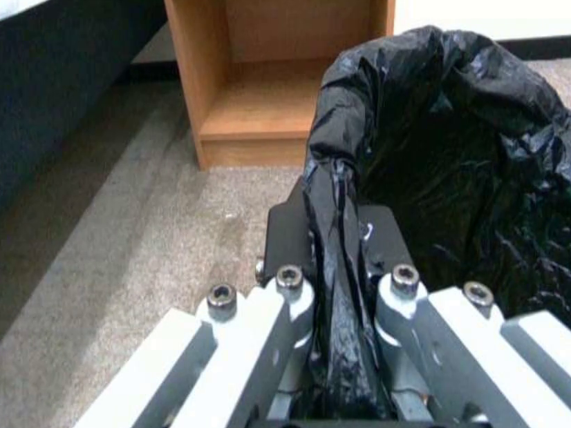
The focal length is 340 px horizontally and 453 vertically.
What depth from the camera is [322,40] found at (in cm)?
89.2

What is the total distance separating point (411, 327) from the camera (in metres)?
0.088

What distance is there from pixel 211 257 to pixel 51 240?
12.81 inches

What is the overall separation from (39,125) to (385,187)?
0.459m

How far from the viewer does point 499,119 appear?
0.172 m

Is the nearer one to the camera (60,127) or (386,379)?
(386,379)

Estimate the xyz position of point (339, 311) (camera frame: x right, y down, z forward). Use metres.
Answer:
(0.015, 0.020, 0.092)

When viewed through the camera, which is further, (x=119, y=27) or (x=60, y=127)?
(x=119, y=27)

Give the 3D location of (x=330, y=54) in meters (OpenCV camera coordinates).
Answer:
(0.124, -0.328, 0.905)

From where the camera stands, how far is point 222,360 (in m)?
0.073

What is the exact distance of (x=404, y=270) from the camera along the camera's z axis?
0.309ft

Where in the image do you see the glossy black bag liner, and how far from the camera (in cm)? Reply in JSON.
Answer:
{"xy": [488, 181], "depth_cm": 18.5}

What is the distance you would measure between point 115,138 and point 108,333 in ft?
1.616

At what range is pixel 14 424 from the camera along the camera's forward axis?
0.442m

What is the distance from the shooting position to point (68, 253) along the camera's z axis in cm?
62.8

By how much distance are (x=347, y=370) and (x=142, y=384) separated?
4.8 centimetres

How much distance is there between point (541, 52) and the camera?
0.915m

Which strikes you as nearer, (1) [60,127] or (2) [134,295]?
(1) [60,127]
